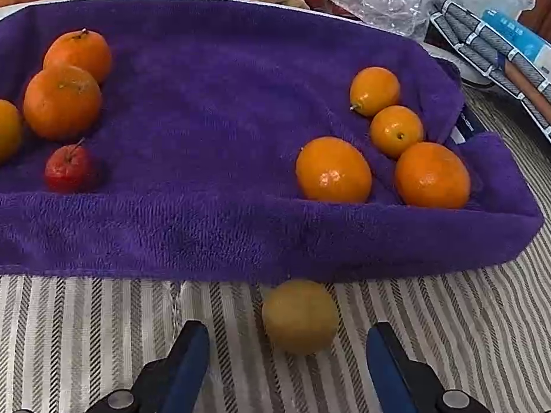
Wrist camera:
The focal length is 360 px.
### Reading the scene left to right like a line of text, which comes first, the small red fruit located at column 70, row 169 or the yellow fruit located at column 301, row 315?
the small red fruit

### Which of the yellow fruit located at column 301, row 315 or the small red fruit located at column 70, row 169 survives longer if the picture is cropped downward from its top?
the yellow fruit

### If a laser pointer's dot moved from the yellow fruit located at column 301, row 315 to the small red fruit located at column 70, row 169 on a screen displaying this picture, would it travel left or right?
left

